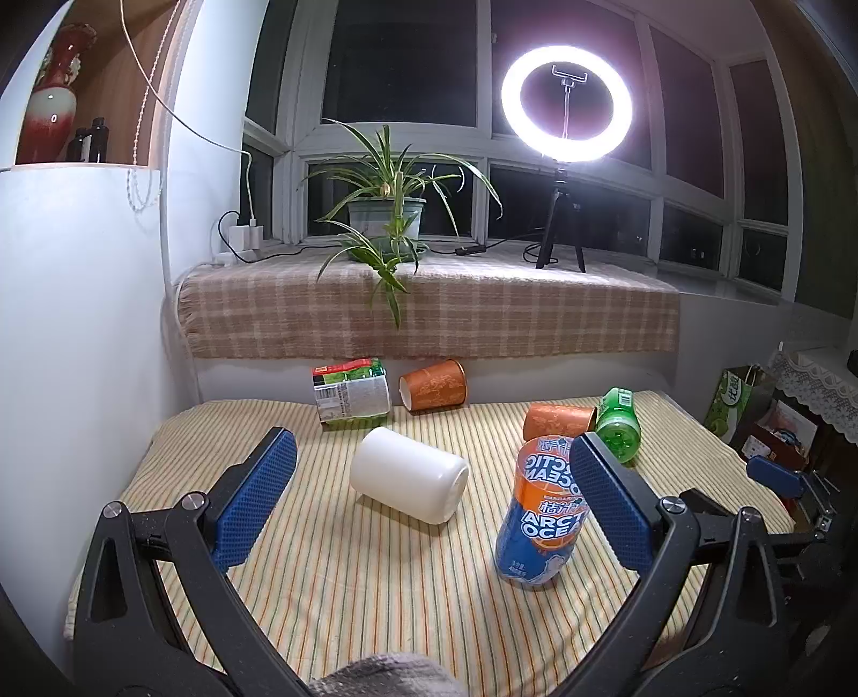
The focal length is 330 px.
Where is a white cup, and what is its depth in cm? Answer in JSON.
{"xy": [409, 475], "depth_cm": 26.9}
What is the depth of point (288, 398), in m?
0.507
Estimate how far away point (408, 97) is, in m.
1.000
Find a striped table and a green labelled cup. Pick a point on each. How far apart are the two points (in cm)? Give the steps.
Striped table: pixel (349, 590), depth ≈ 20.5 cm
Green labelled cup: pixel (352, 392), depth ≈ 40.3 cm
Offset in the image plane ≈ 14.1 cm
Depth offset = 40.3 - 20.5 = 19.8 cm
Total distance = √(offset in the image plane² + depth offset²) = √(14.1² + 19.8²) = 24.3 cm
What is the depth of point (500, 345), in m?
0.513
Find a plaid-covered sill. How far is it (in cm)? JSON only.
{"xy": [429, 311], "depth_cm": 48.4}
